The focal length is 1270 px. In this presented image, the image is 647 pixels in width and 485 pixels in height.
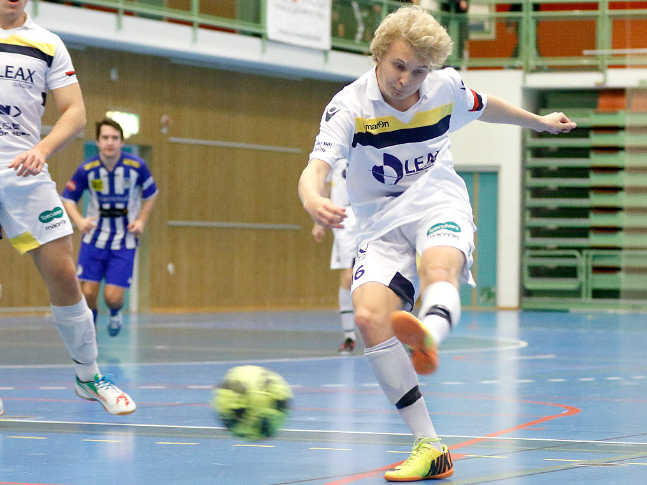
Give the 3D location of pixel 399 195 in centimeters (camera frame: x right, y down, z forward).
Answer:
(32, -20, 531)

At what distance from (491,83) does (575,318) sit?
5.65m

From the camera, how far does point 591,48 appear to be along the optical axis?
2473 centimetres

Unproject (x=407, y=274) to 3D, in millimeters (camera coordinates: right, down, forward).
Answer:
(345, 129, 5180)

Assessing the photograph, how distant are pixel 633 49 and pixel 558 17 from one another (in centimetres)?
162

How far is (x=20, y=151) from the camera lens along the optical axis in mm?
6666

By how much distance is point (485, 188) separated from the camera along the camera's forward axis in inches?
1032

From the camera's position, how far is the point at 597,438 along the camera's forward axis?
6150 millimetres

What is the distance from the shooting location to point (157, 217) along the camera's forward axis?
2200 cm

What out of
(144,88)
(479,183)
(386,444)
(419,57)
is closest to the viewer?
(419,57)

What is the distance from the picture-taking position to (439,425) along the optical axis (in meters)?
6.78

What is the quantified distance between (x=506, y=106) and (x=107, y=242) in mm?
7979

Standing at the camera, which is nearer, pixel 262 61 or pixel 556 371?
pixel 556 371

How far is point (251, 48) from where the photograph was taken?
21.8 metres

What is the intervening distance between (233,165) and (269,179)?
0.99 metres

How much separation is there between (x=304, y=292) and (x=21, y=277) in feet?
22.3

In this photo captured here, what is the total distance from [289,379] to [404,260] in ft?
14.5

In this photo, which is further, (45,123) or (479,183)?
(479,183)

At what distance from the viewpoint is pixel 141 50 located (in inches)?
822

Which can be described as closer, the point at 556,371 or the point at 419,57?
the point at 419,57

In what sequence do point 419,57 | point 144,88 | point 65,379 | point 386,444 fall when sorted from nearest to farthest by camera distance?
point 419,57 → point 386,444 → point 65,379 → point 144,88

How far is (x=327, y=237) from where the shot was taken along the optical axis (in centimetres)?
2448

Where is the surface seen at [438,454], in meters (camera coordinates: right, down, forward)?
(0.45, 0.82, 4.91)
